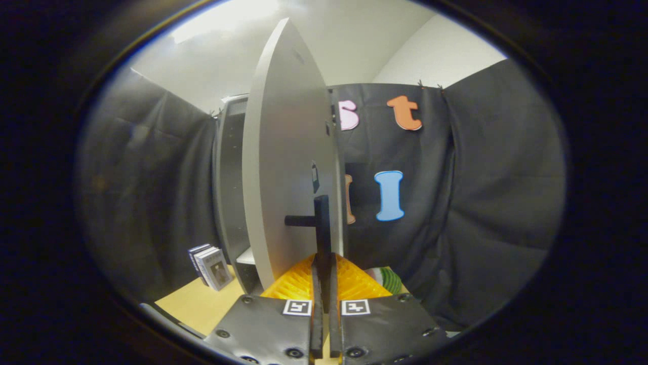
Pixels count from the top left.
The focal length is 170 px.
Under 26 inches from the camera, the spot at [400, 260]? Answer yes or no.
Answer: No
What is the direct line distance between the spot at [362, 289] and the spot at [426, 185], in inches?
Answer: About 34.9 inches.
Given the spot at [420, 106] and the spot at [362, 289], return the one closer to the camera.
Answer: Should be the spot at [362, 289].
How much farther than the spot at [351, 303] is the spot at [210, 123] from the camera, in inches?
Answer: I'd say 33.1 inches.
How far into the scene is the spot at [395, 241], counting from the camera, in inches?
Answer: Roughly 34.5 inches.
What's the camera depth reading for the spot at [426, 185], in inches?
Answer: About 31.4 inches.
